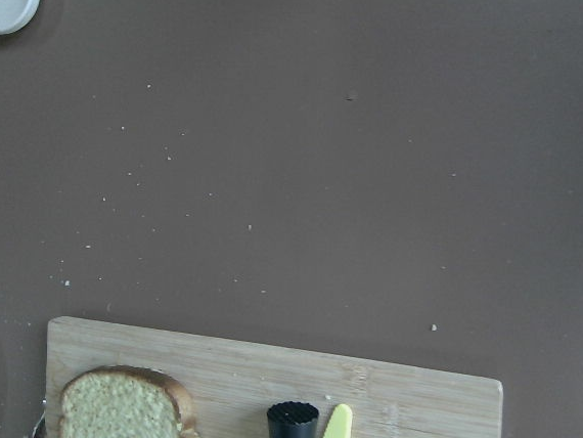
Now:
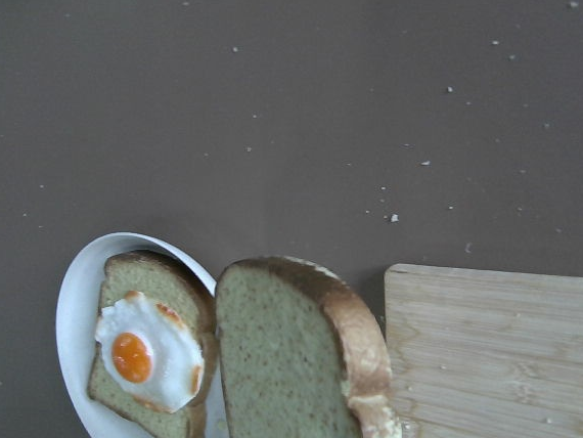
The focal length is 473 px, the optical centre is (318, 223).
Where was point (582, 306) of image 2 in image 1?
[153, 348]
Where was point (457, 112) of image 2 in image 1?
[106, 214]
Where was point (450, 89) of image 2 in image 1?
[103, 199]
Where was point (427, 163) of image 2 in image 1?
[88, 246]
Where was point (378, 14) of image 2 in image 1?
[64, 142]
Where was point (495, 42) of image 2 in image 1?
[128, 172]
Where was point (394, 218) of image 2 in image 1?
[67, 283]
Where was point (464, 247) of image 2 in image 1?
[106, 306]
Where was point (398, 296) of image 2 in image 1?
[55, 339]
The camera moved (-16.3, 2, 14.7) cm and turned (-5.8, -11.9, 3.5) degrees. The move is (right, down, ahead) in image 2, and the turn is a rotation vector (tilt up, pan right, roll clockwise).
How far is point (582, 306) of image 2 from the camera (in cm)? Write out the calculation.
Match in image 1: (153, 348)
Lens distortion: small
Corrected for the turn = (153, 348) rotated by (5.8, 11.9, -3.5) degrees = (265, 300)
Disparity in x = 265 - 582 = -317 px
Pixels from centre = 265 - 318 = -53 px
Depth = (focal length * move right - pixels from centre * move ahead) / disparity = (473 * (-16.3) - (-53) * 14.7) / (-317) = (-7709.9 - (-779.1)) / (-317) = -6930.8 / (-317) = 21.9 cm
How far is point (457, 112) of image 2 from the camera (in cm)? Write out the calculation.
Match in image 1: (106, 214)
Lens distortion: small
Corrected for the turn = (106, 214) rotated by (5.8, 11.9, -3.5) degrees = (213, 177)
Disparity in x = 213 - 457 = -244 px
Pixels from centre = 213 - 318 = -105 px
Depth = (focal length * move right - pixels from centre * move ahead) / disparity = (473 * (-16.3) - (-105) * 14.7) / (-244) = (-7709.9 - (-1543.5)) / (-244) = -6166.4 / (-244) = 25.3 cm
